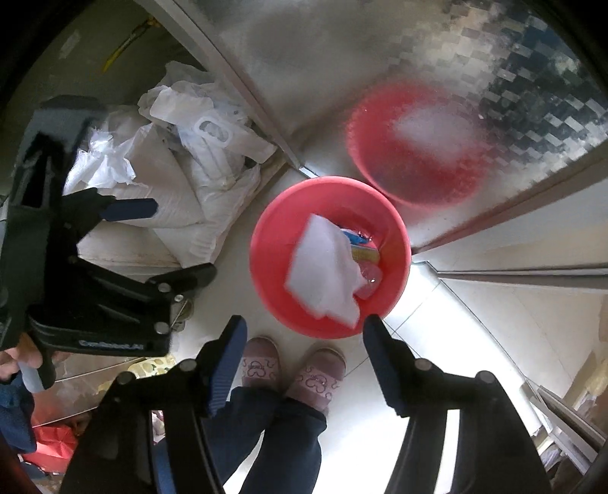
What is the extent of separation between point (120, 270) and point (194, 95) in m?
0.330

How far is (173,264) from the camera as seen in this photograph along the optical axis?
403 mm

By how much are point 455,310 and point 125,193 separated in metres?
0.678

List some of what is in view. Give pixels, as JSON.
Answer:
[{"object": "towel", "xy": [325, 271]}]

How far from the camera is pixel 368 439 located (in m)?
0.437

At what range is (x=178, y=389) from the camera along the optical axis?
0.058m

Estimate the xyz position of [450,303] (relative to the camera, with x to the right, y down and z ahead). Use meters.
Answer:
(0.335, 0.116, 0.441)

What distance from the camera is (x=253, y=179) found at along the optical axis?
405mm

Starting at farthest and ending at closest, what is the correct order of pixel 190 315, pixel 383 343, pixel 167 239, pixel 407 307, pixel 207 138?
pixel 190 315 > pixel 407 307 > pixel 167 239 > pixel 207 138 > pixel 383 343

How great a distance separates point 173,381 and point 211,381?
0.015 metres

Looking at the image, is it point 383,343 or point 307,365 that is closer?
point 383,343

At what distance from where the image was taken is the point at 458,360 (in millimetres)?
417

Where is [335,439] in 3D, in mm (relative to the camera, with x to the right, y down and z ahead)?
(78, 521, 466)

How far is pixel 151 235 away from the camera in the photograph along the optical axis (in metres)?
0.352

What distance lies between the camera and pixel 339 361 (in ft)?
1.592

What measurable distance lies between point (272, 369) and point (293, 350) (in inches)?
2.92

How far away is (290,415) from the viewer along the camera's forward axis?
40.0 centimetres

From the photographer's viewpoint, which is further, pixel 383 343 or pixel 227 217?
pixel 227 217
